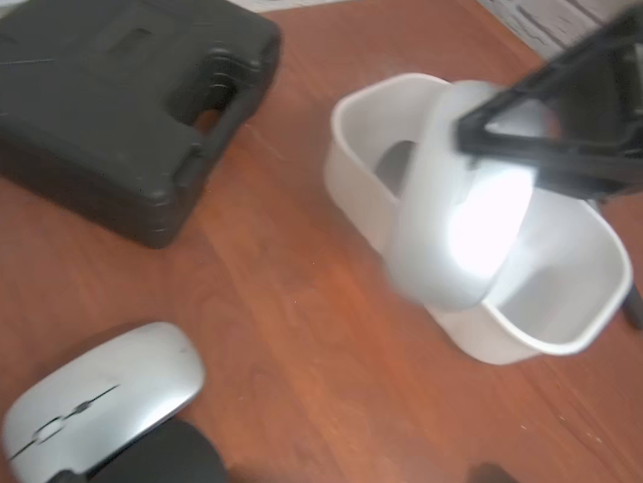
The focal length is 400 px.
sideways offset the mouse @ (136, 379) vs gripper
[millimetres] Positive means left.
85

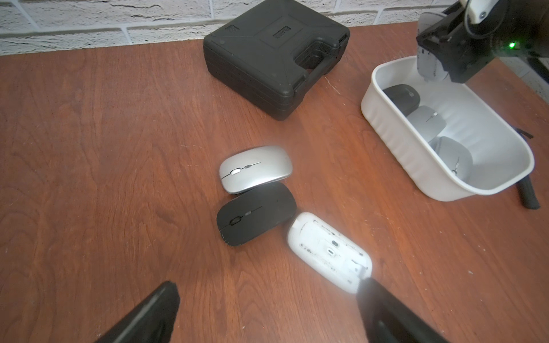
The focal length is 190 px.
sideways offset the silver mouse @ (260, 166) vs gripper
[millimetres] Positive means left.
15

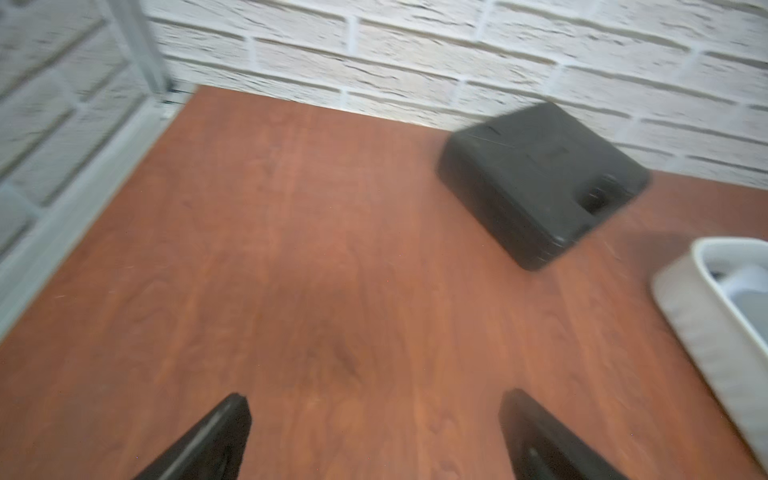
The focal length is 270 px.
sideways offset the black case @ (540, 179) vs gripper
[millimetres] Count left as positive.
-191

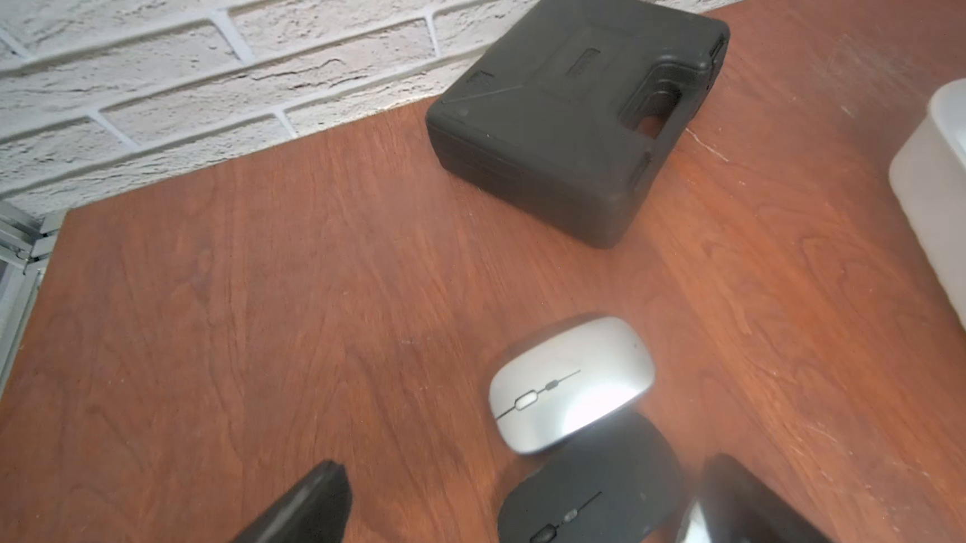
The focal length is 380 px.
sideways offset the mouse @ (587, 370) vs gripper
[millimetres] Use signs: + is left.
-37

